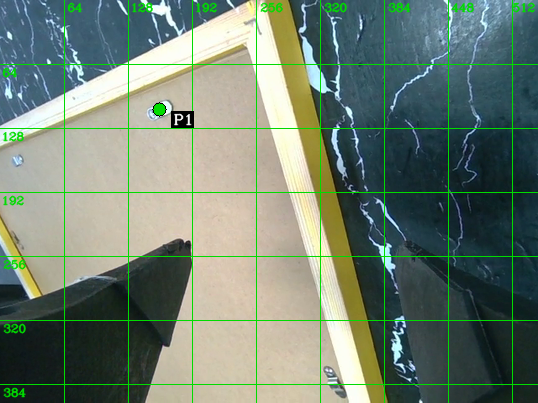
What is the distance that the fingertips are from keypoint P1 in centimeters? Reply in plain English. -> The straight-line distance between the gripper tips and keypoint P1 is 12.7 cm.
